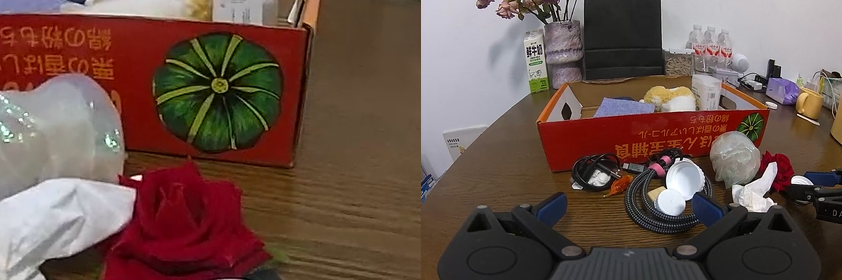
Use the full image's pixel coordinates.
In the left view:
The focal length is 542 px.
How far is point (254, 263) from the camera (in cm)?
18.6
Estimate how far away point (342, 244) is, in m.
0.223
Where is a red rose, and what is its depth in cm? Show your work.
Position in the image: (183, 230)
Endpoints: (103, 251), (242, 210)
Apparent size = sqrt((242 - 103)^2 + (251 - 210)^2) = 145 px
Actual size ≈ 5.1 cm
Depth = focal length * actual size / apparent size = 542 * 5.1 / 145 = 19.1 cm
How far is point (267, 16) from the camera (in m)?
0.340
